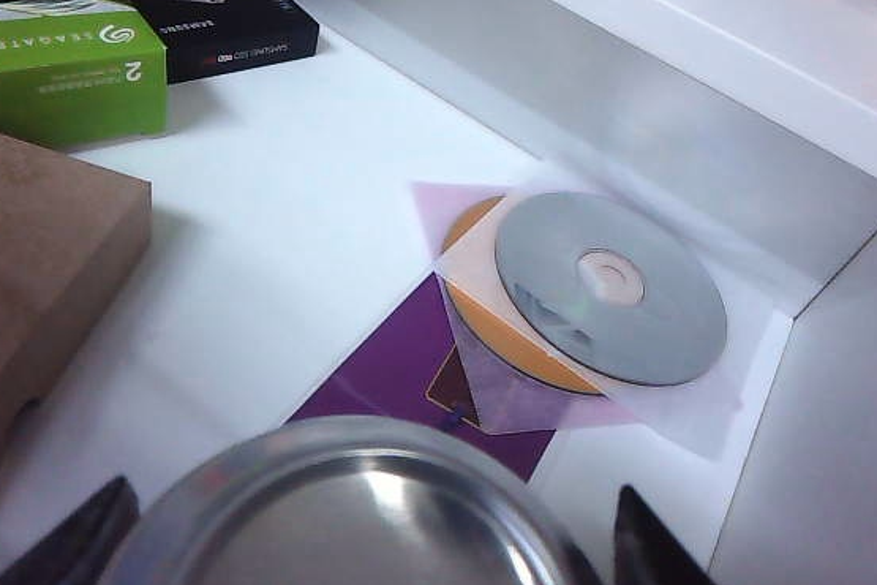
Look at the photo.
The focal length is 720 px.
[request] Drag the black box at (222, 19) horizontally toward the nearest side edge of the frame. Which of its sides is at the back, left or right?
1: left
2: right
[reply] 2: right
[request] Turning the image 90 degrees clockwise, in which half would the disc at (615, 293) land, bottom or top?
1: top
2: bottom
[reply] 2: bottom
